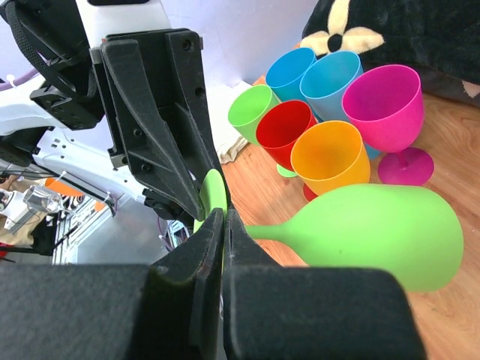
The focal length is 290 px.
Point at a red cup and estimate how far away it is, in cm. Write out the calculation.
Pixel: (287, 120)
Edges: (271, 156), (298, 101)
Size in the image = sqrt((298 - 271)^2 + (156 - 101)^2) = 61 px
Physical size: about 8.8 cm
Depth = focal length * physical size / size in the image = 290 * 8.8 / 61 = 41.8 cm
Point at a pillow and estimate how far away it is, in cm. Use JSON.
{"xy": [430, 37], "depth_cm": 35.4}
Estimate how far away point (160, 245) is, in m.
0.664
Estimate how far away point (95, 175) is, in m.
0.504
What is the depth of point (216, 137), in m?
0.710
